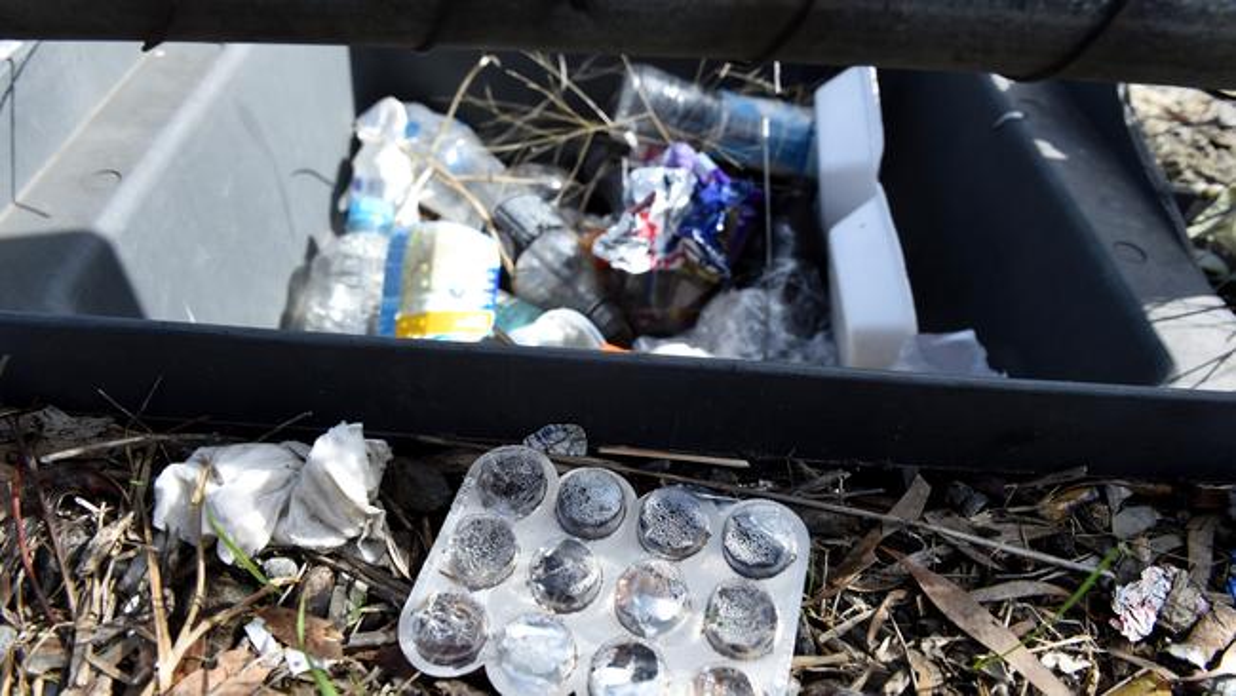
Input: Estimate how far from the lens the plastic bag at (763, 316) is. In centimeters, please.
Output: Around 111.3 cm.
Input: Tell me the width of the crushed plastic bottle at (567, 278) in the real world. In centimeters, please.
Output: Maybe 5.7 cm.
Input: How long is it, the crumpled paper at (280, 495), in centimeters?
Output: It's 12.0 cm long.
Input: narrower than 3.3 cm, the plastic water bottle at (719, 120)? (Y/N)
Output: N
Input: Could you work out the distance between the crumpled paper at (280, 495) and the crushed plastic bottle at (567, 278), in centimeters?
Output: 39.7 cm
